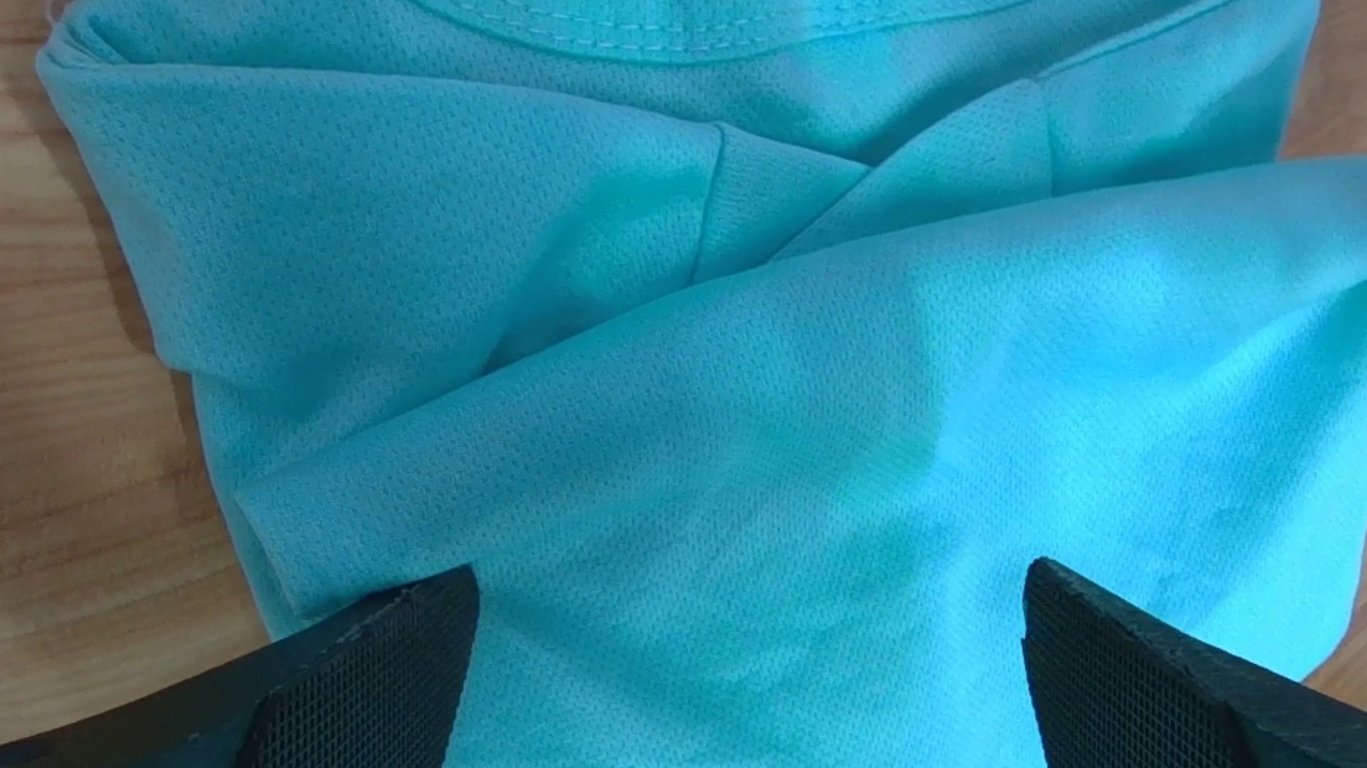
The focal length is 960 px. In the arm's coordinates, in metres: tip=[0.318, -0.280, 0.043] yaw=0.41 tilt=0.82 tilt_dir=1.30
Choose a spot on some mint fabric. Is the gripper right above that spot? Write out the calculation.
Mint fabric: at (754, 292)
Spot straight below the gripper: (711, 565)
Error right in the image ~ 0.006 m
Error up in the image ~ 0.044 m
Image right, in the arm's axes = (cos(yaw), sin(yaw)) = (cos(0.41), sin(0.41)) = (0.917, 0.399)
Image up, in the arm's axes = (-sin(yaw), cos(yaw)) = (-0.399, 0.917)
Move = error right * image right + error up * image up = 0.006 * (0.917, 0.399) + 0.044 * (-0.399, 0.917) = (-0.012, 0.043) m
Goal = tip + move = (0.318, -0.280) + (-0.012, 0.043) = (0.306, -0.237) m
Distance to move = sqrt((-0.012)**2 + 0.043**2) = 0.045 m
Lined up (within 0.02 m)? 0.045 >= 0.02, so no
